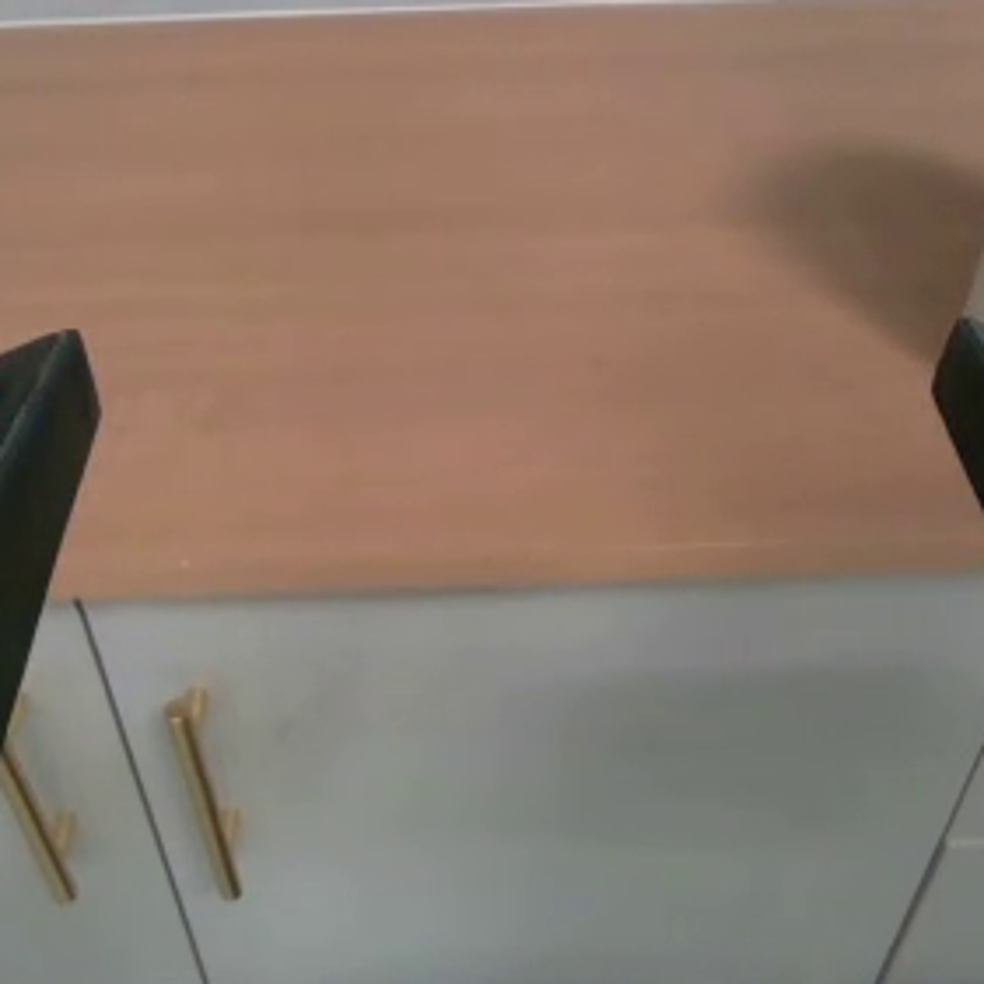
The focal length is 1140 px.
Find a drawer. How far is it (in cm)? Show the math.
Location: (576, 789)
Edges: (155, 807), (960, 781)
Span in pixels = √((960 − 155)² + (807 − 781)²) = 805 px
Physical span ≈ 36.0 cm
Depth = focal length × physical span / span in pixels = 1140 × 36.0 / 805 = 51.0 cm
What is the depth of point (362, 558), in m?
0.38
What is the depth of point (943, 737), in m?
0.47
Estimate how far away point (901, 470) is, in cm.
41.0
